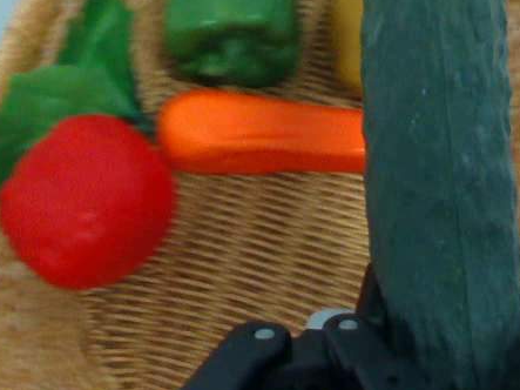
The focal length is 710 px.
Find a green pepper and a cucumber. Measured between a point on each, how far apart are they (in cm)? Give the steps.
Green pepper: at (230, 7), depth ≈ 34.4 cm
Cucumber: at (439, 148), depth ≈ 15.3 cm
Gap across the image ≈ 11.1 cm
Depth gap = 34.4 - 15.3 = 19.1 cm
Straight-line distance = √(gap across the image² + depth gap²) = √(11.1² + 19.1²) = 22.1 cm
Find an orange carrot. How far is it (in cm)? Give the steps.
Location: (257, 132)
Edges: (261, 96), (261, 174)
Apparent span = 174 - 96 = 78 px
True span ≈ 4.0 cm
Distance = focal length · true span / apparent span = 710 · 4.0 / 78 = 36.4 cm
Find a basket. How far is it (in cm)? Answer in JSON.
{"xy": [241, 277], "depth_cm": 36.5}
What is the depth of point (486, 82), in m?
0.157
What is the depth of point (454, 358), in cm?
14.7
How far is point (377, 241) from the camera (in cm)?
16.1
